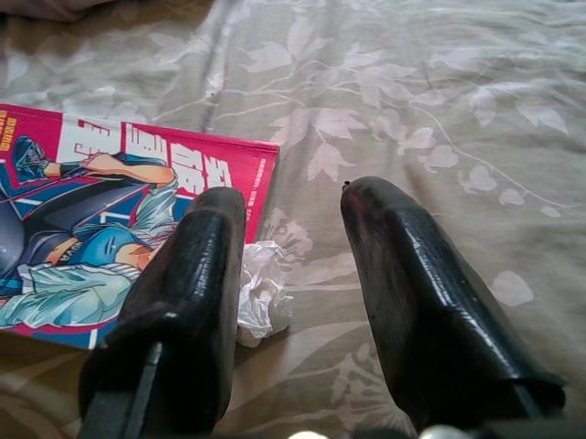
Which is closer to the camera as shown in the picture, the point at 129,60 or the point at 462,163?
the point at 462,163

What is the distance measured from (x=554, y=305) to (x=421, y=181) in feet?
0.347

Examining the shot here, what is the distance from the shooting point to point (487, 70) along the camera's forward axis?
0.300 meters

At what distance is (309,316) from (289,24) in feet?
0.854

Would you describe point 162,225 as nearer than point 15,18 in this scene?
Yes

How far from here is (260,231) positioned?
0.734ft

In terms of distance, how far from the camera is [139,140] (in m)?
0.253

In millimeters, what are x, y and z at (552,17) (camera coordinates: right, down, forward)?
(239, -182, 334)

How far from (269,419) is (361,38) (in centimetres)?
30.1

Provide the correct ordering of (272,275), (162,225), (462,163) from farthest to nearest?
(462,163) > (162,225) > (272,275)

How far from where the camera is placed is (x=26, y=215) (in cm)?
22.1

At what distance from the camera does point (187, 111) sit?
0.277 m

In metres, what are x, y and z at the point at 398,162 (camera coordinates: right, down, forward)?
(0.075, -0.038, 0.257)

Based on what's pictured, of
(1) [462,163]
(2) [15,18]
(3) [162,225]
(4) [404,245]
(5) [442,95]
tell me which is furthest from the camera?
(2) [15,18]

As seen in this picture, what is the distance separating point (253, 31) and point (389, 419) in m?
0.313

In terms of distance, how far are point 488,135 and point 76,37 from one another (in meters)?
0.351

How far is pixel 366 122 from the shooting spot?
27.4 centimetres

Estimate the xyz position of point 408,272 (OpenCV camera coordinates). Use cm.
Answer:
(2.0, 1.0, 6.3)

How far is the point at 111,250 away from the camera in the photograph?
210 mm

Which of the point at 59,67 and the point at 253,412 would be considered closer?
the point at 253,412

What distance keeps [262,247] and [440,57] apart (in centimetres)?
23.8

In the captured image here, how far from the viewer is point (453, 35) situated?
0.323 m

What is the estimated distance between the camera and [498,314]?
6.4 cm
